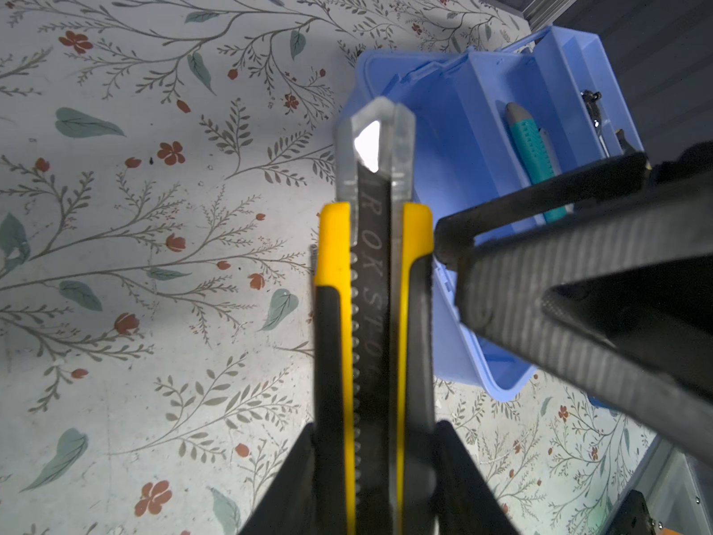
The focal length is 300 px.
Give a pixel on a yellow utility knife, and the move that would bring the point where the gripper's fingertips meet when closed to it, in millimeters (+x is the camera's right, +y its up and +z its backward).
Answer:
[370, 324], offset (-2, 37, 18)

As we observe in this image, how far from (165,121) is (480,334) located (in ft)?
0.823

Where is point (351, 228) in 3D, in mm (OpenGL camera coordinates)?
(-1, 9, -74)

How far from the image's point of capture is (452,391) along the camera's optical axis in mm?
289

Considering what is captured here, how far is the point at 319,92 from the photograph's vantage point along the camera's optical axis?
286mm

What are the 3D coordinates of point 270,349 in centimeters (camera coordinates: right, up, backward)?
(-6.1, -5.5, -22.2)

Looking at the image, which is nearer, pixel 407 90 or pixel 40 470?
pixel 40 470

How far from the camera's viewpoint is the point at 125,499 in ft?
0.568

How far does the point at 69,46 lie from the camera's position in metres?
0.204

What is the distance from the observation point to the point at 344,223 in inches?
2.85

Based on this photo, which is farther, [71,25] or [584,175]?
[71,25]

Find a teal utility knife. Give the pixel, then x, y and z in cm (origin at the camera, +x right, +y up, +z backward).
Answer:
(532, 152), at (16.3, 9.9, -26.7)

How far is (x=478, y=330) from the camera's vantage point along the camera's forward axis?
0.201 ft

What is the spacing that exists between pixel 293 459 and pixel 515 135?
307 millimetres

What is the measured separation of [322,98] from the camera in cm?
28.7

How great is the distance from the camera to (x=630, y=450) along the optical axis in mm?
414

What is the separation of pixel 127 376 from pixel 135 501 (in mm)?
64

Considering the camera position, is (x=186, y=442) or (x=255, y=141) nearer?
(x=186, y=442)

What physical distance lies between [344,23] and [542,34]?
195 mm
